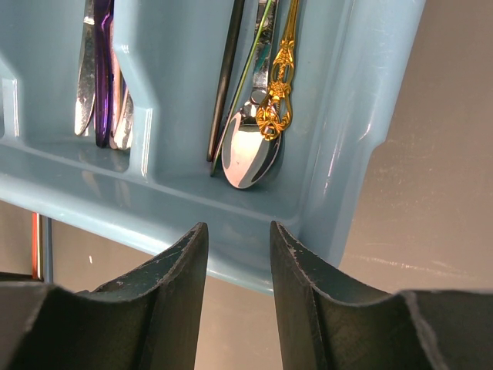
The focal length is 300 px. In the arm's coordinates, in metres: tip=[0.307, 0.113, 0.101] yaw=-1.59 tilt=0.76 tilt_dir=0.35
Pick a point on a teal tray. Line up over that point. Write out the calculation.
Teal tray: at (139, 198)
Going straight down, the gripper lands at: (267, 204)
Offset right in the image ≈ -0.076 m
Offset up in the image ≈ 0.005 m
Image right, in the arm's axes = (cos(yaw), sin(yaw)) = (cos(-1.59), sin(-1.59)) = (-0.019, -1.000)
Image up, in the arm's axes = (-sin(yaw), cos(yaw)) = (1.000, -0.019)
Move = offset right · image right + offset up · image up = -0.076 · (-0.019, -1.000) + 0.005 · (1.000, -0.019) = (0.006, 0.076) m
Target = tip + move = (0.307, 0.113) + (0.006, 0.076) = (0.313, 0.189) m
Distance to move = √(0.006² + 0.076²) = 0.076 m
Lined up before the move (within 0.02 m)? 0.076 ≥ 0.02, so no
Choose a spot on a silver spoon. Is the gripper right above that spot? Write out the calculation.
Silver spoon: at (249, 156)
Going straight down, the gripper lands at: (267, 204)
Offset right in the image ≈ -0.017 m
Offset up in the image ≈ 0.031 m
Image right, in the arm's axes = (cos(yaw), sin(yaw)) = (cos(-1.59), sin(-1.59)) = (-0.019, -1.000)
Image up, in the arm's axes = (-sin(yaw), cos(yaw)) = (1.000, -0.019)
Move = offset right · image right + offset up · image up = -0.017 · (-0.019, -1.000) + 0.031 · (1.000, -0.019) = (0.031, 0.016) m
Target = tip + move = (0.307, 0.113) + (0.031, 0.016) = (0.338, 0.129) m
Distance to move = √(0.031² + 0.016²) = 0.035 m
Lined up (within 0.02 m)? 0.035 ≥ 0.02, so no
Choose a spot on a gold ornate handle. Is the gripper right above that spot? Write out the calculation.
Gold ornate handle: at (271, 125)
Going straight down, the gripper lands at: (267, 204)
Offset right in the image ≈ -0.002 m
Offset up in the image ≈ 0.052 m
Image right, in the arm's axes = (cos(yaw), sin(yaw)) = (cos(-1.59), sin(-1.59)) = (-0.019, -1.000)
Image up, in the arm's axes = (-sin(yaw), cos(yaw)) = (1.000, -0.019)
Move = offset right · image right + offset up · image up = -0.002 · (-0.019, -1.000) + 0.052 · (1.000, -0.019) = (0.052, 0.001) m
Target = tip + move = (0.307, 0.113) + (0.052, 0.001) = (0.359, 0.114) m
Distance to move = √(0.052² + 0.001²) = 0.052 m
Lined up (within 0.02 m)? 0.052 ≥ 0.02, so no
